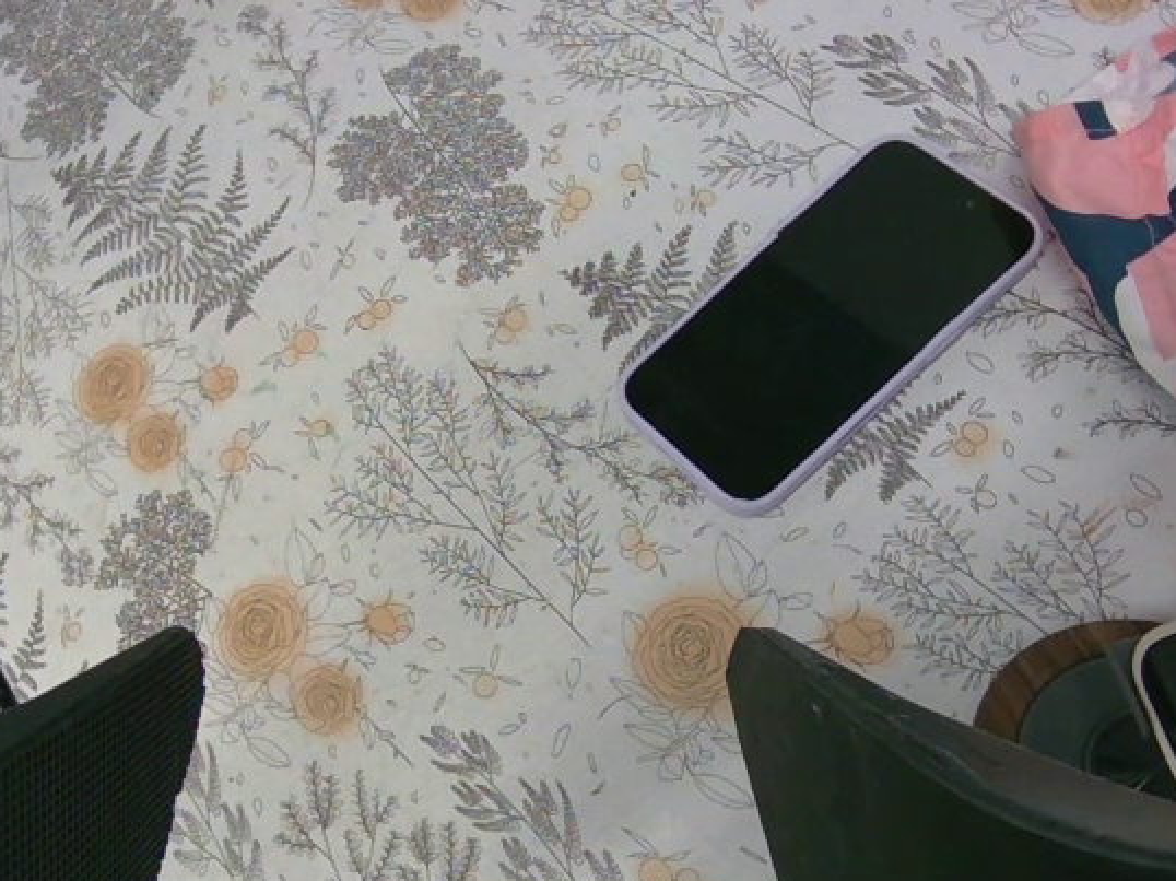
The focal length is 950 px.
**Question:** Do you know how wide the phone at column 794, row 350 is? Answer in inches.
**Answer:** Approximately 3.0 in.

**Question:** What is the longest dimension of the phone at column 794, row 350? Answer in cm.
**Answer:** Approximately 14.9 cm.

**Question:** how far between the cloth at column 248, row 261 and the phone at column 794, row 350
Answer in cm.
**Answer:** Approximately 24.9 cm.

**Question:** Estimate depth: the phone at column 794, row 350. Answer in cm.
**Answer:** Approximately 34.2 cm.

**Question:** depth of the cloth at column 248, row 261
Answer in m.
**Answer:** Approximately 0.439 m.

